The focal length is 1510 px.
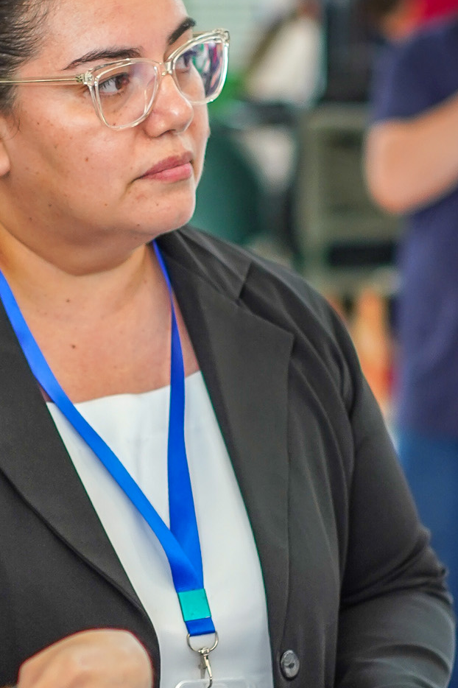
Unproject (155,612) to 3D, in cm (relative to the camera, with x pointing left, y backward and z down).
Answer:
(7, -143, 26)

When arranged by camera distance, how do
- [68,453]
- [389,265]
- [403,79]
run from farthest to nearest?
[389,265] > [403,79] > [68,453]

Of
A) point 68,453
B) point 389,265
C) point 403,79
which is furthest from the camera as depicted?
point 389,265

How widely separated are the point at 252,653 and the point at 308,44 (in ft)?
19.1

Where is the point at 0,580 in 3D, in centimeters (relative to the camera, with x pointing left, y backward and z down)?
(22, -140, 22)

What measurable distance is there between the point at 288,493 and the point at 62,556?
9.7 inches

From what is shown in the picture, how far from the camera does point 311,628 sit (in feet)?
4.89

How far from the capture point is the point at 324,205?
17.3 ft

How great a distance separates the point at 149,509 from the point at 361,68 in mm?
4322

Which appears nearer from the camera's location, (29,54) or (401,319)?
(29,54)

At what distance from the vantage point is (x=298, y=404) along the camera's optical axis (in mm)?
1588

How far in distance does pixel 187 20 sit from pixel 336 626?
642mm

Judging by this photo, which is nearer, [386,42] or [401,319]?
[401,319]

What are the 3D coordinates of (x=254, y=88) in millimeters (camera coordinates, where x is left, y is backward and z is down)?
(-117, -7145, -1200)

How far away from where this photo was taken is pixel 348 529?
164 centimetres

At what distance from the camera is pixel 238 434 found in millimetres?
1514

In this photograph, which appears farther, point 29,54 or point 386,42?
point 386,42

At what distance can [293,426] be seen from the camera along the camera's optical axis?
1.57 m

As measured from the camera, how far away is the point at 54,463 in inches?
56.2

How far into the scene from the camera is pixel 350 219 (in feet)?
17.5

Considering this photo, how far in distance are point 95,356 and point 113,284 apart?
0.27ft

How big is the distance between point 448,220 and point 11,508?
153 centimetres

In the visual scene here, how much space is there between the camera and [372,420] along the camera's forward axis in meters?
1.68
